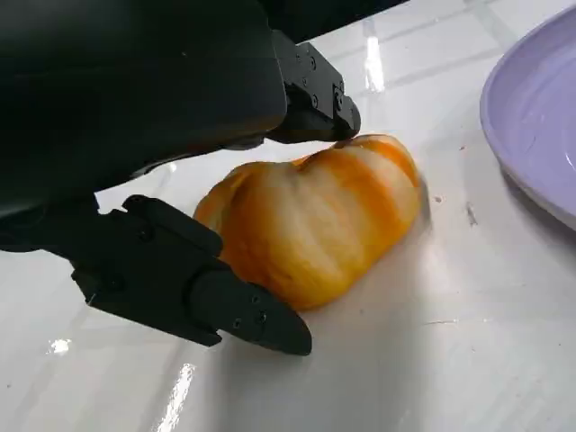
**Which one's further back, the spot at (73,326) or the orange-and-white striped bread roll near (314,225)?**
the spot at (73,326)

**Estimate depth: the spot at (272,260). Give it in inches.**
5.0 inches

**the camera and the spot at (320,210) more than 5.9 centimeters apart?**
yes

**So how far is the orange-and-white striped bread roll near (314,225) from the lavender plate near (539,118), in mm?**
118 millimeters

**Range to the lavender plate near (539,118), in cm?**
15.9 centimeters

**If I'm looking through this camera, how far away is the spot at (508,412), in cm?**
9.8 centimeters

